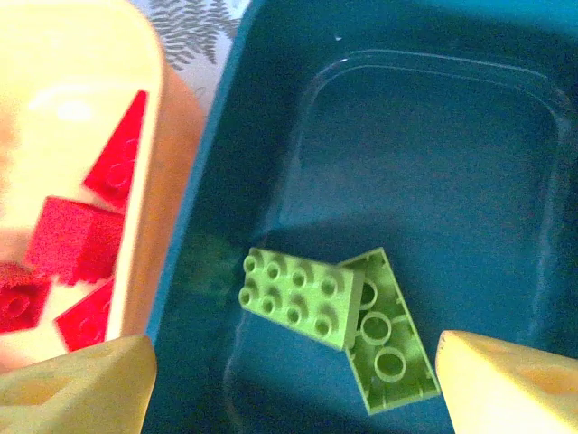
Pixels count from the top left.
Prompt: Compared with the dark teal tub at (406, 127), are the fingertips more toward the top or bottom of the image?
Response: bottom

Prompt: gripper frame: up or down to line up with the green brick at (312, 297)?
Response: down

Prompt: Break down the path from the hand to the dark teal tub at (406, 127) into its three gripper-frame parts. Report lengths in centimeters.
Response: 6.0 to the right, then 3.7 up, then 11.6 forward

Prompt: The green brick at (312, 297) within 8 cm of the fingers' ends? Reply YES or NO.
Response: YES

